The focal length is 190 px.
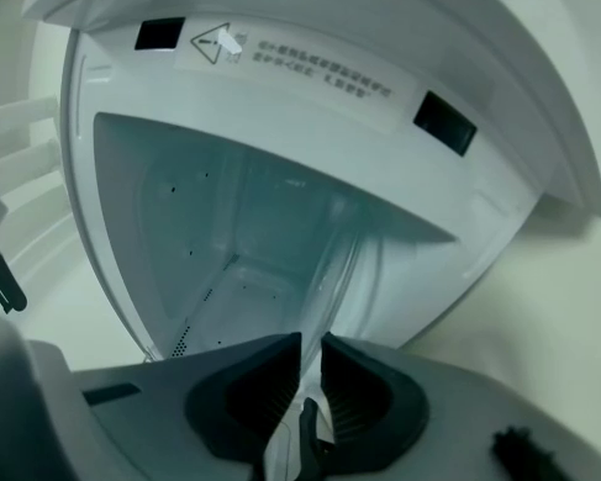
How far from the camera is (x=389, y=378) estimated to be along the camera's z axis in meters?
0.052

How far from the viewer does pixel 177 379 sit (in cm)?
4.6

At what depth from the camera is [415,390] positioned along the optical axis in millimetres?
43

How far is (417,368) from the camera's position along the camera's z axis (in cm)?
5.4

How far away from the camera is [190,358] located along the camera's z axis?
0.202 ft

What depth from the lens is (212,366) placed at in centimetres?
5.8
